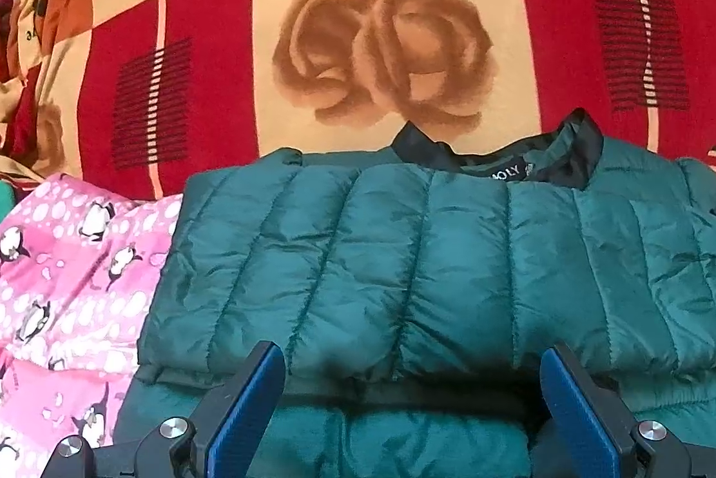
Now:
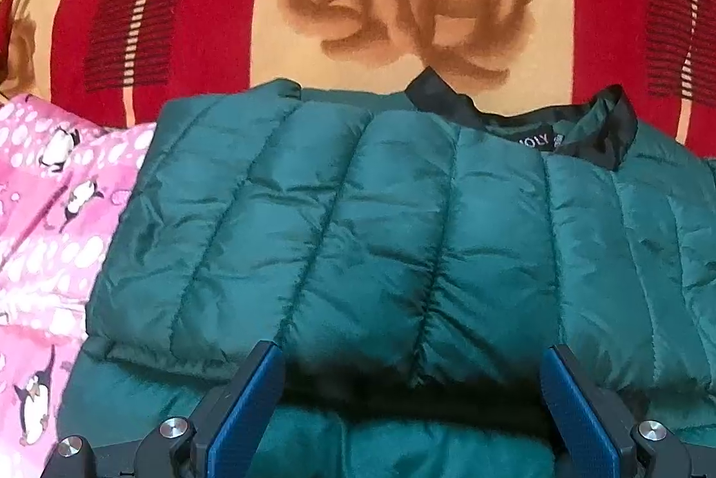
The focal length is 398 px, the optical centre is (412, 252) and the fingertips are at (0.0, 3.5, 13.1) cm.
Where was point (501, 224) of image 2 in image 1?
[464, 247]
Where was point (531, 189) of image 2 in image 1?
[490, 215]
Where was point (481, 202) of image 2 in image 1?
[447, 231]
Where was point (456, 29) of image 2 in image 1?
[429, 84]
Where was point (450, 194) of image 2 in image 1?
[421, 228]
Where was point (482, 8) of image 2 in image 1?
[448, 60]
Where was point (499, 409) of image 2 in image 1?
[474, 397]
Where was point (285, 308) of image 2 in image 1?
[293, 328]
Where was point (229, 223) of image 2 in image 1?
[248, 269]
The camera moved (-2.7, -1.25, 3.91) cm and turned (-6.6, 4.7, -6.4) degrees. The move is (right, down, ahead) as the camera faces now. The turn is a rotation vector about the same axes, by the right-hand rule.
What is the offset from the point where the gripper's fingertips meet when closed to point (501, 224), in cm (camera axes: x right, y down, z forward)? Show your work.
Match in image 1: (464, 247)
Lens distortion: small
With the camera's turn undone = (464, 247) rotated by (6.6, -4.7, 6.4) degrees = (434, 205)
Disparity in x = 434 - 501 = -67 px
Pixels from centre = 434 - 412 = 22 px
Depth = (focal length * move right - pixels from centre * move ahead) / disparity = (398 * (-2.7) - 22 * 3.91) / (-67) = (-1074.6 - 86.02) / (-67) = -1160.62 / (-67) = 17.3 cm
Right of the camera = (x - centre x) * depth / focal length = (501 - 412) * 17.3 / 398 = 3.9 cm
Down from the camera = (y - centre y) * depth / focal length = (224 - 252) * 17.3 / 398 = -1.2 cm
From the fingertips = (right, down, depth) - fingertips = (3.9, -1.2, 17.3) - (0.0, 3.5, 13.1) = (3.9, -4.7, 4.2) cm
Between the fingers? no
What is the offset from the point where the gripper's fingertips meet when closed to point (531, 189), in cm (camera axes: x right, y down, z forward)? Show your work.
Match in image 1: (490, 215)
Lens distortion: small
With the camera's turn undone = (490, 215) rotated by (6.6, -4.7, 6.4) degrees = (464, 176)
Disparity in x = 464 - 531 = -67 px
Pixels from centre = 464 - 412 = 52 px
Depth = (focal length * move right - pixels from centre * move ahead) / disparity = (398 * (-2.7) - 52 * 3.91) / (-67) = (-1074.6 - 203.32) / (-67) = -1277.92 / (-67) = 19.1 cm
Right of the camera ≈ 5.9 cm
Down from the camera ≈ -3.1 cm
From the fingertips = (right, down, depth) - fingertips = (5.9, -3.1, 19.1) - (0.0, 3.5, 13.1) = (5.9, -6.6, 6.0) cm
Between the fingers? no
